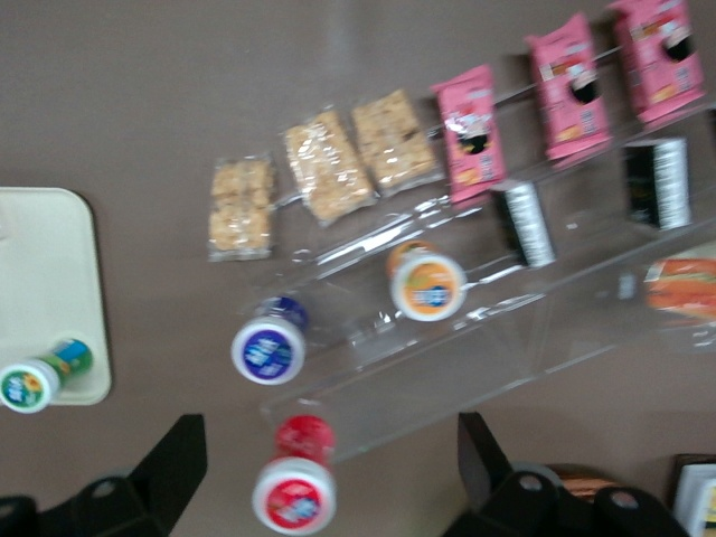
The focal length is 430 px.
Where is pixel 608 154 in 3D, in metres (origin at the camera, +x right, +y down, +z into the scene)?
(0.280, -0.131, 0.489)

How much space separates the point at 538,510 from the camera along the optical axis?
8.6 centimetres

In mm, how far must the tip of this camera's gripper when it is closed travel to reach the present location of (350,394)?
407

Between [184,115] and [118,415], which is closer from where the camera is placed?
[184,115]

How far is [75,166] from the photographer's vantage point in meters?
0.483

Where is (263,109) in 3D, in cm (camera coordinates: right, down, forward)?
(-11.0, -17.7, 47.3)

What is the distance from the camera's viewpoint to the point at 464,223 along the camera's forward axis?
0.501m

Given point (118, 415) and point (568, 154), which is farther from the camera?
point (118, 415)

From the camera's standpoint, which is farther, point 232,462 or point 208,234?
point 232,462

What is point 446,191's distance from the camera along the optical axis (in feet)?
1.598

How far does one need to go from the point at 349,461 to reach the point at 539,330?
0.299 metres

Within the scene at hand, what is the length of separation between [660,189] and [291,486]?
380 millimetres

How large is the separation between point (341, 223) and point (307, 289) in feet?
0.294

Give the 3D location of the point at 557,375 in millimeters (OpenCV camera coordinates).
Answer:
(249, 136, 548)

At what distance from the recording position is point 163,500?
110 millimetres

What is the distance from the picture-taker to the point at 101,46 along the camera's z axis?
1.501ft

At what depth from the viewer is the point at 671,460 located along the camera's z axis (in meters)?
0.577

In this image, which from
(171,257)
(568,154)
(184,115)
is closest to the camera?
(568,154)

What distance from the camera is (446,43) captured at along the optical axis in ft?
1.515

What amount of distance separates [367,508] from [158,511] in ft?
1.803

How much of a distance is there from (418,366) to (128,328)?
1.187 feet

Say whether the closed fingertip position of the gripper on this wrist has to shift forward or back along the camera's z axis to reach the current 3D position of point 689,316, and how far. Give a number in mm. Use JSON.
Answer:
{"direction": "forward", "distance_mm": 188}

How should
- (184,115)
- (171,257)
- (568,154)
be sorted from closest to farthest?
(568,154) < (184,115) < (171,257)

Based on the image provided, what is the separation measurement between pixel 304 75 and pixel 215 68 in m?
0.097

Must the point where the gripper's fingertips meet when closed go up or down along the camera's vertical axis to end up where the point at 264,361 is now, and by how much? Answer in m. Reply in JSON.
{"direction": "down", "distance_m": 0.023}

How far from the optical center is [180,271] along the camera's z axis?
1.676ft

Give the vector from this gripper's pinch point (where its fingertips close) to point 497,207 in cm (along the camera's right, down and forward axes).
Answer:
(13.1, -10.9, 23.3)
